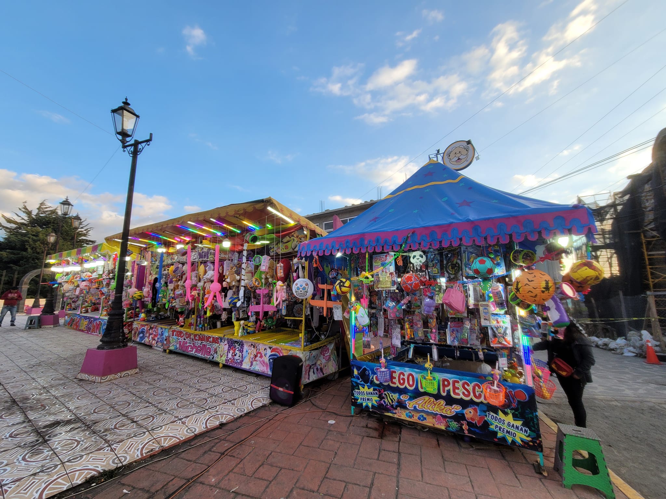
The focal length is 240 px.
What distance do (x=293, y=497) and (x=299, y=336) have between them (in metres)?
3.59

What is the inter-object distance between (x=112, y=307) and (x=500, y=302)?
7034mm

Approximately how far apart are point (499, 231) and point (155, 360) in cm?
781

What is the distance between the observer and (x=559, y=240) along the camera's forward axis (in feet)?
10.2

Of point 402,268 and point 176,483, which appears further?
point 402,268

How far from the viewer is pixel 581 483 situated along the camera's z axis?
226 cm

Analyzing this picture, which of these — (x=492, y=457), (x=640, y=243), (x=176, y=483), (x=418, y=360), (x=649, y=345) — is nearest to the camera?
(x=176, y=483)

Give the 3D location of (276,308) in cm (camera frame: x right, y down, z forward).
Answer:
(-125, 130, 535)

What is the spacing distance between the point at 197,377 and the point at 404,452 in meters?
4.18

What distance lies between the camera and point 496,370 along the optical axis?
2.95 metres

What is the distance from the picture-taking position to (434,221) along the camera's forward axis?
340 centimetres

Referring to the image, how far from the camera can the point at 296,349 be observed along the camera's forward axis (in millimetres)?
4527

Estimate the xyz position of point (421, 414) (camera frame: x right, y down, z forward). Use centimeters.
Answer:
(117, 217, 320)

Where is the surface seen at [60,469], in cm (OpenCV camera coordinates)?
(-267, 216, 238)

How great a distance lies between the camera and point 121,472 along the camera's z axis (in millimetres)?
2443

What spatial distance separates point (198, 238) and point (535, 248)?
313 inches

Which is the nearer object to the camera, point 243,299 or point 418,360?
point 418,360

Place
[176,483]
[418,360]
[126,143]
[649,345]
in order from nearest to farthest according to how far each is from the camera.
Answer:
[176,483] < [418,360] < [126,143] < [649,345]

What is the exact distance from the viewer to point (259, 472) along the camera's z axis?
249cm

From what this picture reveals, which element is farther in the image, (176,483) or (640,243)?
(640,243)

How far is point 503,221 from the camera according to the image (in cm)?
293

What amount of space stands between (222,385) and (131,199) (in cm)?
440

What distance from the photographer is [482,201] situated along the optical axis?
11.9 ft
